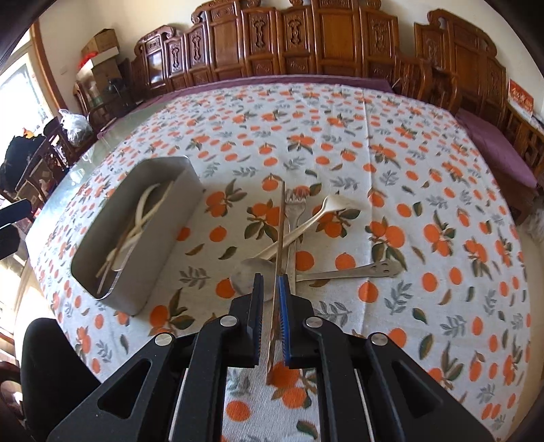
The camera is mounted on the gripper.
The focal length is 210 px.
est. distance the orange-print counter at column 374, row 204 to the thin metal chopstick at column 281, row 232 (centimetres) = 12
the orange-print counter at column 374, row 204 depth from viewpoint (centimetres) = 23
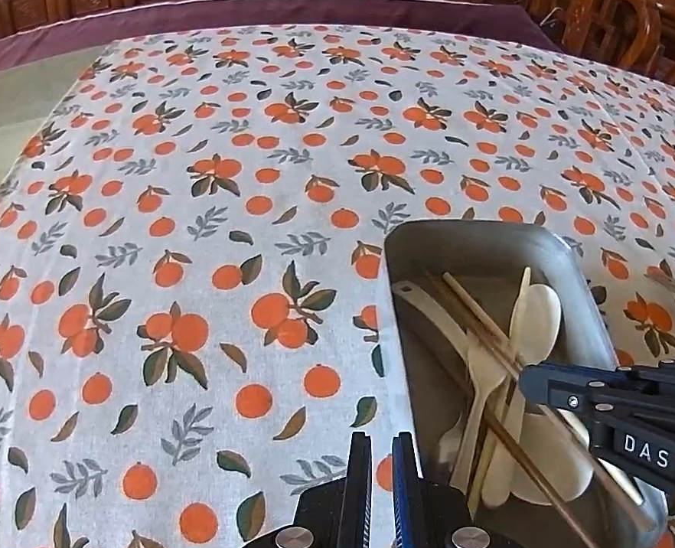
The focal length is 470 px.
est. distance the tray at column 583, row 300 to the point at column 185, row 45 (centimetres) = 59
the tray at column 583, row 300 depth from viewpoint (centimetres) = 25
